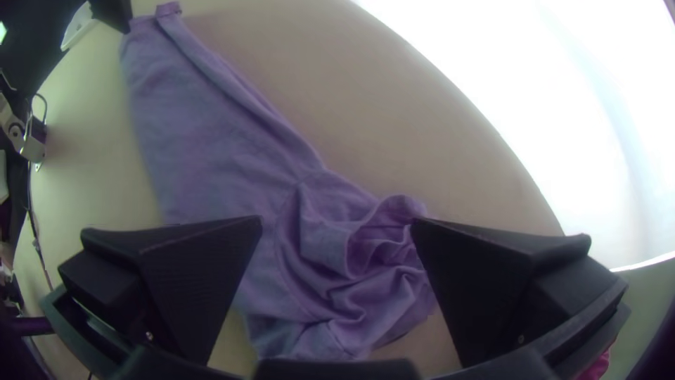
- Report the point-to-point distance between the point at column 231, row 123 and the point at column 313, row 291.
[A] 34 cm
[B] 12 cm
[C] 58 cm
[D] 20 cm
- [D] 20 cm
- From where the camera stands, is the point at column 142, row 74 or the point at column 313, row 291 closer?
[A] the point at column 313, row 291
[B] the point at column 142, row 74
- [A] the point at column 313, row 291
- The point at column 510, row 115 or the point at column 299, row 252: which one is nearer the camera?
[A] the point at column 510, row 115
[B] the point at column 299, row 252
- [B] the point at column 299, row 252
- Does the point at column 464, row 269 appear closer to the camera than the point at column 226, row 339 in this picture?
[A] Yes
[B] No
- [A] Yes
- how far away is the point at column 231, row 123 from the camera in this shot
[A] 26 cm
[B] 13 cm
- [A] 26 cm
